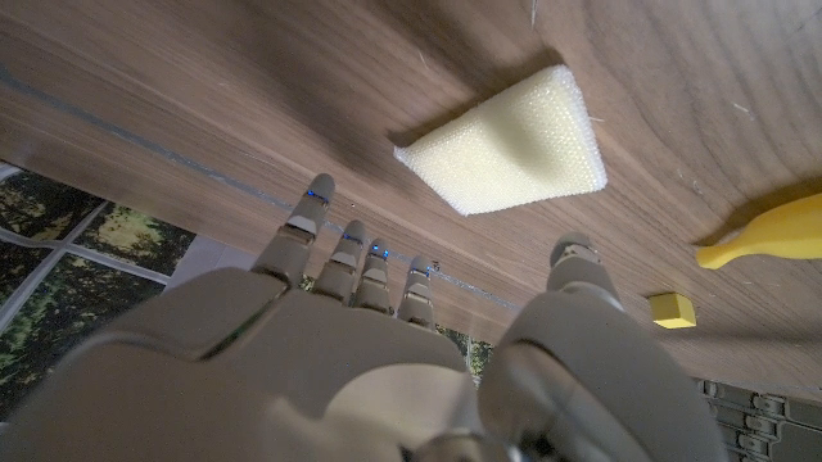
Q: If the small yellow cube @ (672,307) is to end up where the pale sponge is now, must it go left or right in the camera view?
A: left
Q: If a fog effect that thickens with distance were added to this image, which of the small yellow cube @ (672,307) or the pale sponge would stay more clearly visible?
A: the pale sponge
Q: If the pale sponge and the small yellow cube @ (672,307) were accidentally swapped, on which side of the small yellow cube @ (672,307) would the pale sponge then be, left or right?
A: right
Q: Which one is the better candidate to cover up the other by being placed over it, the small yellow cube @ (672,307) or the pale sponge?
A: the pale sponge
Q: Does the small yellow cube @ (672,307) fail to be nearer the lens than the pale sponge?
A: yes
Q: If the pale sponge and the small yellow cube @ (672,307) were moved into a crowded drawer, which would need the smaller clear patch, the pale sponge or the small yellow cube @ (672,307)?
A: the small yellow cube
